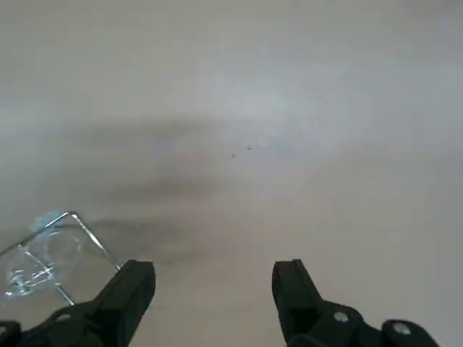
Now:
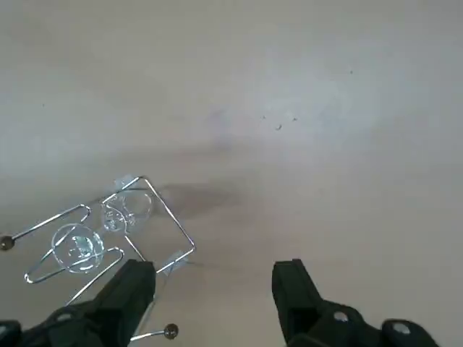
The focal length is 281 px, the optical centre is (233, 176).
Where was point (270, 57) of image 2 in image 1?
[222, 77]
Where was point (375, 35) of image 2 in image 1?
[337, 59]
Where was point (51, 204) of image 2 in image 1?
out of view
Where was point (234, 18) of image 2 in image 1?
[180, 29]
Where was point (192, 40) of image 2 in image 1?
[128, 52]
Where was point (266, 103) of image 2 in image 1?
[217, 129]
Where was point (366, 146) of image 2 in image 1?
[325, 178]
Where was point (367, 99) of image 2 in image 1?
[328, 128]
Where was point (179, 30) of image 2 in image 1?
[111, 38]
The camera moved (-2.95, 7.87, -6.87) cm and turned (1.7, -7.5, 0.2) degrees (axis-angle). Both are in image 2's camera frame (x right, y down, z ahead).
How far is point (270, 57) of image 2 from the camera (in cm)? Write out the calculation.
In image 1: (222, 77)
Lens distortion: small
Corrected for the turn = (222, 77) rotated by (-1.7, 7.5, -0.2) degrees = (258, 86)
Parallax in y = 86 - 57 = 29 px
Pixels from centre = 86 - 176 = -90 px
Depth = (focal length * move down - pixels from centre * move ahead) / parallax = (281 * 7.87 - (-90) * (-6.87)) / 29 = (2211.47 - 618.3) / 29 = 1593.17 / 29 = 54.9 cm
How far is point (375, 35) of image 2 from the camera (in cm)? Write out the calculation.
In image 1: (337, 59)
Lens distortion: small
Corrected for the turn = (337, 59) rotated by (-1.7, 7.5, -0.2) degrees = (379, 62)
Parallax in y = 62 - 35 = 27 px
Pixels from centre = 62 - 176 = -114 px
Depth = (focal length * move down - pixels from centre * move ahead) / parallax = (281 * 7.87 - (-114) * (-6.87)) / 27 = (2211.47 - 783.18) / 27 = 1428.29 / 27 = 52.9 cm
